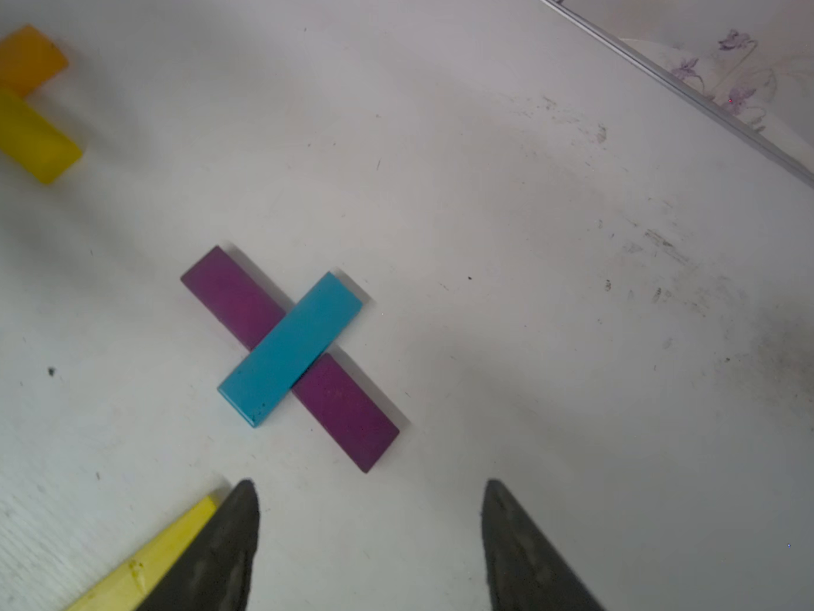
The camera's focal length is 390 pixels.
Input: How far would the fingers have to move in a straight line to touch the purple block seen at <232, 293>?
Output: 167 millimetres.
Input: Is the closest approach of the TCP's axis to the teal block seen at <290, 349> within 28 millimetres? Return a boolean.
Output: False
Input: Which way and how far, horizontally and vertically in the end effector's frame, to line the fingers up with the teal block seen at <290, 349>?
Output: 43 millimetres to the left, then 49 millimetres down.
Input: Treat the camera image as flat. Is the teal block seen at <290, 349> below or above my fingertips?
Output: Above.
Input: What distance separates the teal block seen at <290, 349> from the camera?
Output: 229 millimetres.
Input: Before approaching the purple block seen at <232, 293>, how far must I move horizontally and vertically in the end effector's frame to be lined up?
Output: 79 millimetres to the left, then 25 millimetres down.
